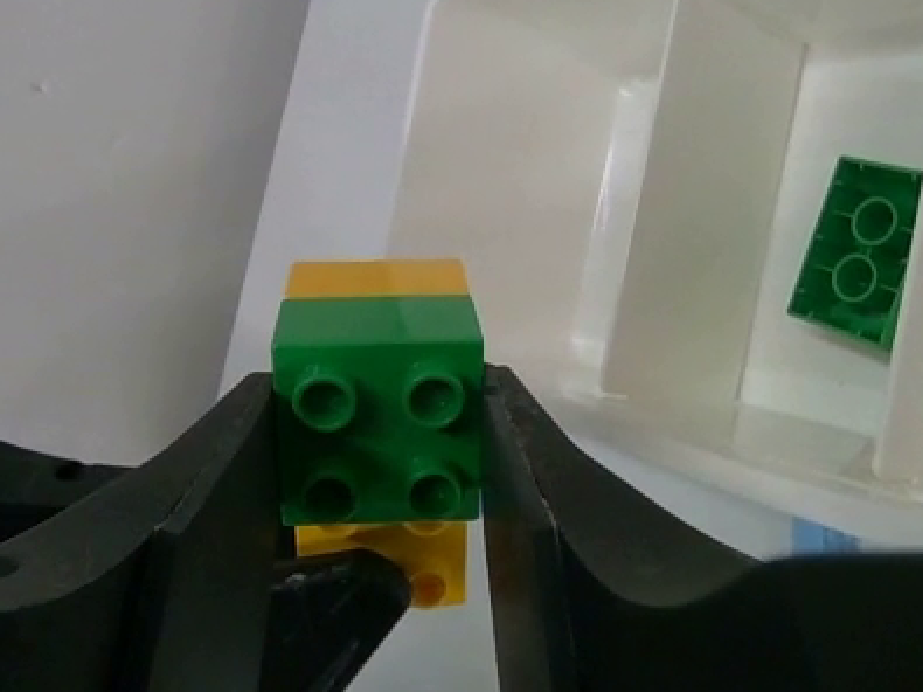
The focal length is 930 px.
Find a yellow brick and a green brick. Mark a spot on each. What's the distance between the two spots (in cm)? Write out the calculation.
Yellow brick: at (314, 277), depth ≈ 16.0 cm
Green brick: at (377, 375), depth ≈ 13.8 cm
Difference across the image ≈ 1.9 cm
Depth difference = 16.0 - 13.8 = 2.2 cm
Total distance = √(difference across the image² + depth difference²) = √(1.9² + 2.2²) = 2.9 cm
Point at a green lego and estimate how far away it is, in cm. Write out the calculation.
Location: (849, 286)
Opposite edges: (838, 331), (893, 167)
Size in pixels = √((893 - 838)² + (331 - 167)²) = 173 px
Physical size ≈ 4.6 cm
Depth = focal length · physical size / size in pixels = 930 · 4.6 / 173 = 24.7 cm
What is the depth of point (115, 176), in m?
0.715
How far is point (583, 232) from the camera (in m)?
0.376
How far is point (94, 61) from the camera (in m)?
0.692
